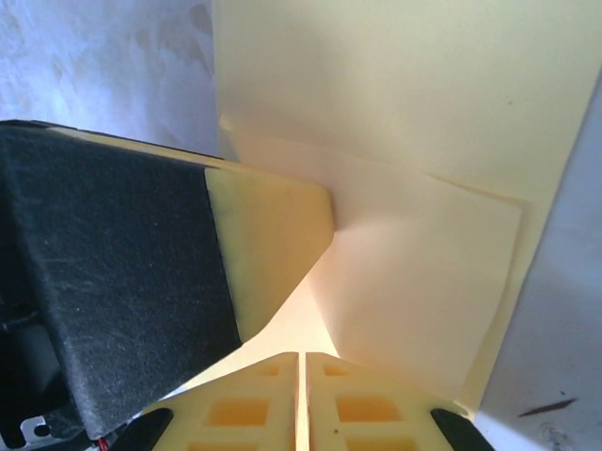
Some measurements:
fingertip-to-yellow paper sheet at (467, 91) lateral offset	Right by 31 millimeters.
camera-to-yellow paper sheet at (467, 91) distance	70 millimeters.
